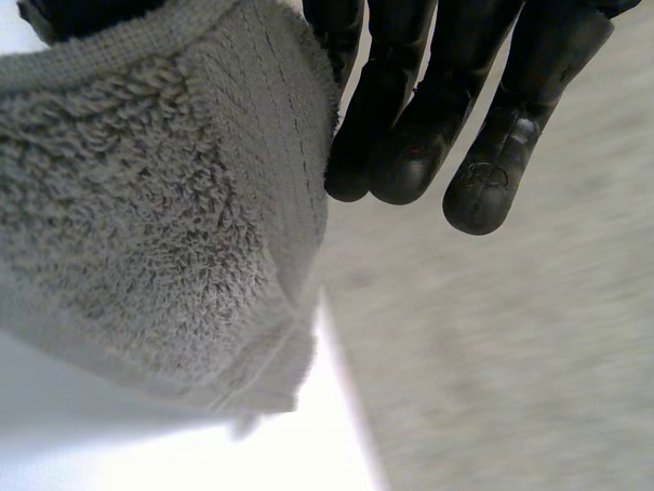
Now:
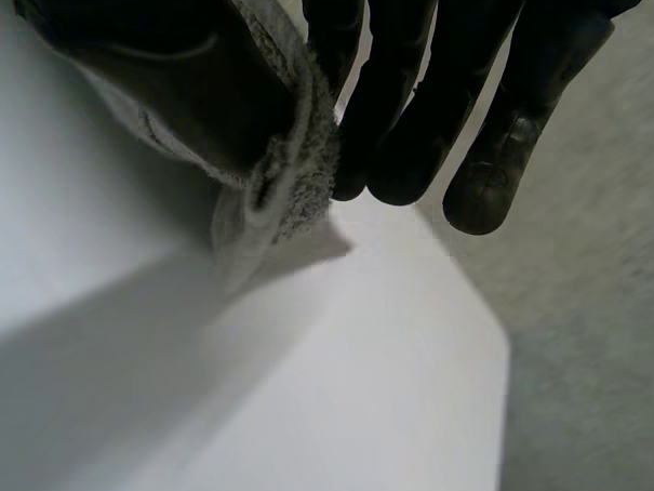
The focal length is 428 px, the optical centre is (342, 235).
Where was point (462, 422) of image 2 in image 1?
out of view
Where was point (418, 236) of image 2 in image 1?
[351, 454]
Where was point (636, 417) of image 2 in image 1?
out of view
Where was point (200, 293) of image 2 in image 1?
out of view
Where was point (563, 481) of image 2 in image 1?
out of view
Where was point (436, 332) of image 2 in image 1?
out of view
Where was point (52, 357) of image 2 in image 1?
out of view
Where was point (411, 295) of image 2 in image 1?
out of view
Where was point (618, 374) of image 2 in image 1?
out of view
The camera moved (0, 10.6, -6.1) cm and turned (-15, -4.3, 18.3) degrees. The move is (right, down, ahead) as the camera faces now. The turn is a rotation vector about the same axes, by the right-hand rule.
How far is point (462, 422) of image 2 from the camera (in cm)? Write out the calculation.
In image 1: out of view, so can't triangulate
Depth ≈ 45.5 cm
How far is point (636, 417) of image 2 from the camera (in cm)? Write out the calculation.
In image 1: out of view, so can't triangulate
Depth ≈ 66.6 cm
